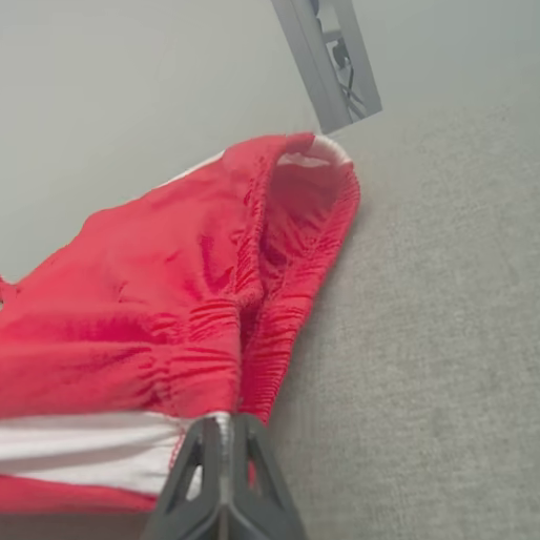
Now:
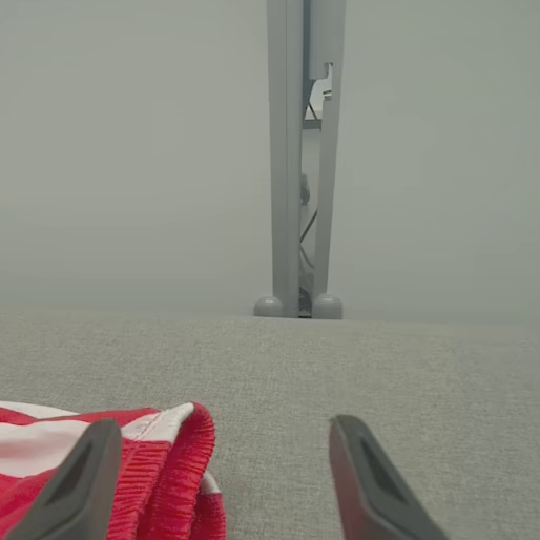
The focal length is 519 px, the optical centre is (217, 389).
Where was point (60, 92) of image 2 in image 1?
[51, 39]
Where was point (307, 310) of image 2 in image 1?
hidden
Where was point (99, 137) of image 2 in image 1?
[102, 65]
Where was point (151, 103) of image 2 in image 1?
[134, 3]
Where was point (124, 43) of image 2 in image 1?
out of view
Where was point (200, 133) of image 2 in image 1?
[191, 10]
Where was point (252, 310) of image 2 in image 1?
hidden
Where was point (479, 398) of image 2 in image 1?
out of view
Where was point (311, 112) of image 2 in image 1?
out of view
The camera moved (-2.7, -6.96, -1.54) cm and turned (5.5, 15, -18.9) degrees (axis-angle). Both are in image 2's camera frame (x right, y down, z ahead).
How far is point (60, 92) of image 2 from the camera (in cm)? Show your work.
Match in image 1: (51, 39)
Lens distortion: too large to triangulate
Estimated depth ≈ 57.5 cm
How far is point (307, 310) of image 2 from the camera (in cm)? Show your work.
Match in image 1: hidden, so can't triangulate
Estimated depth ≈ 70.2 cm
